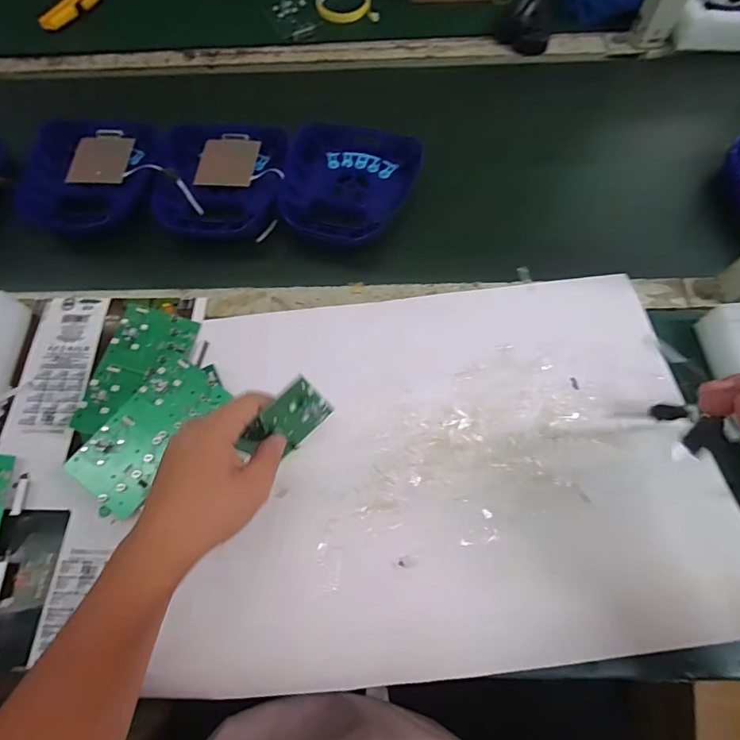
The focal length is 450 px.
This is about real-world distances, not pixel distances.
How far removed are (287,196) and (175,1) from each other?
0.889 m

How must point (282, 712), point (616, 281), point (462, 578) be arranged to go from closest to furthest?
point (462, 578), point (282, 712), point (616, 281)

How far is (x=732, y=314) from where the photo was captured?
1.524 feet

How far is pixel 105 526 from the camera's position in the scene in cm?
42.6

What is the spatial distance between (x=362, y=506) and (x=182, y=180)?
1.508 feet

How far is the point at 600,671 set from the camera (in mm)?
369

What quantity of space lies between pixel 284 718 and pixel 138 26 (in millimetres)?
1364

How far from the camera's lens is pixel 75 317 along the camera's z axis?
0.520 m

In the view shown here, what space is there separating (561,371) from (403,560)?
0.252m

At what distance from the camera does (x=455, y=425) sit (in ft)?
1.504

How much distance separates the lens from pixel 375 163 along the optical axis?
1.994 feet

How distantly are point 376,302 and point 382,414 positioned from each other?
0.135 metres

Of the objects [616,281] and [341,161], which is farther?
[341,161]

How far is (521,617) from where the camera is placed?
1.254ft

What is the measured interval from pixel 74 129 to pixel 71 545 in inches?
20.91

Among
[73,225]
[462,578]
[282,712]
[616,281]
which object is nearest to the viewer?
[462,578]

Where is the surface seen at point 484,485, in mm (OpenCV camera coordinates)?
(108, 110, 431)

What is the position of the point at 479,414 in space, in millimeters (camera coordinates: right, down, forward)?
(111, 46, 463)

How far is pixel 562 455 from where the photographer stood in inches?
17.36

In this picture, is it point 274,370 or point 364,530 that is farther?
point 274,370

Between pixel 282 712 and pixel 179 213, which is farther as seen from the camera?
pixel 179 213

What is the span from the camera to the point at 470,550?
1.341 feet

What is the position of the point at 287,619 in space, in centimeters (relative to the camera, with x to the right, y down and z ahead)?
(-7.3, 22.0, 39.5)
